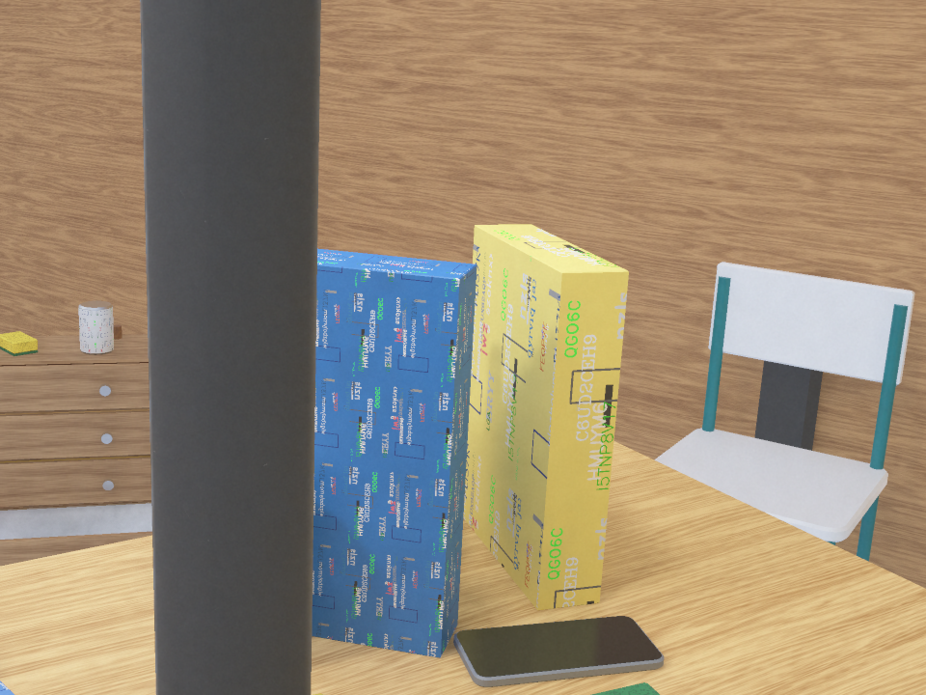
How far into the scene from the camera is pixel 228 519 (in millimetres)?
452

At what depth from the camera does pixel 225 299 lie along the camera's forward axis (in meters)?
0.43

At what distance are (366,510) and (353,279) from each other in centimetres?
17.1

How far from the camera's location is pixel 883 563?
2.87m

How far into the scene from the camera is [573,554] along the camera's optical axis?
38.16 inches

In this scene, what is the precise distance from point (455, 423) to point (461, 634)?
17.4 cm

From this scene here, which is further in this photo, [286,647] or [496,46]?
[496,46]

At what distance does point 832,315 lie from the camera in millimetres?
2575

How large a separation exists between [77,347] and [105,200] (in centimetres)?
131.3

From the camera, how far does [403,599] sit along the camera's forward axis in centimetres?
88.9

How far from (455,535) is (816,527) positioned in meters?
1.55

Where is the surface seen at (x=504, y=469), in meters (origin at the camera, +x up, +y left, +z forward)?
(-0.104, -0.036, 1.030)

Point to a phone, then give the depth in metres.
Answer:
(556, 651), 0.897 metres

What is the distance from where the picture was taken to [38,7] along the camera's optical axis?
12.929 ft

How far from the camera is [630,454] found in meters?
1.33

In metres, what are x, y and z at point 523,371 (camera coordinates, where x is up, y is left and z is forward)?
(-0.019, -0.049, 0.980)

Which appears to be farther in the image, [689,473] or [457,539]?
[689,473]

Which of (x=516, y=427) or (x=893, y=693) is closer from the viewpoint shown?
(x=893, y=693)
